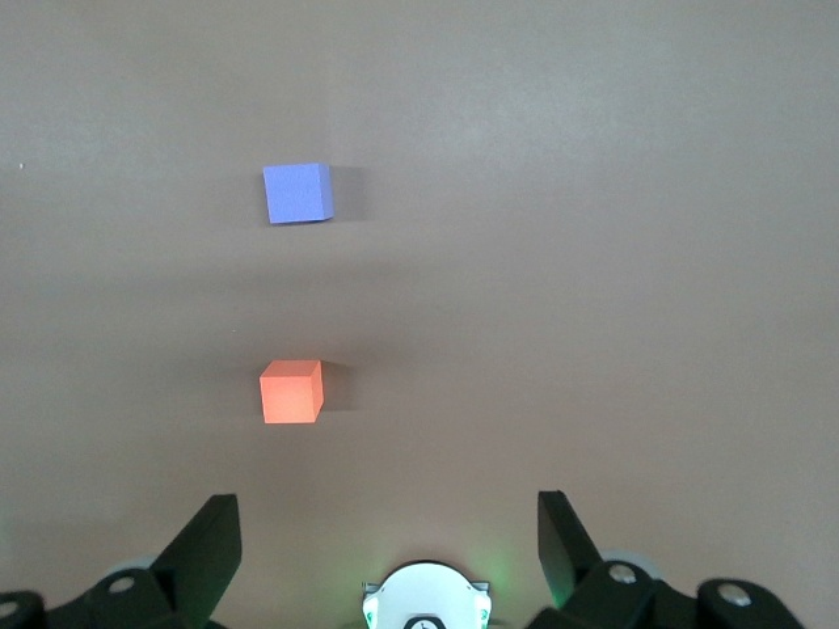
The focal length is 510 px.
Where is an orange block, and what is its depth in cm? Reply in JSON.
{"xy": [290, 383], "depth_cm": 60.5}
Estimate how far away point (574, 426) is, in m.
0.671
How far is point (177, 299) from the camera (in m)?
0.637
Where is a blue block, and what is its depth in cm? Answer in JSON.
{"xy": [298, 189], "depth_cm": 54.5}
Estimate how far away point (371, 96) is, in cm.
57.1
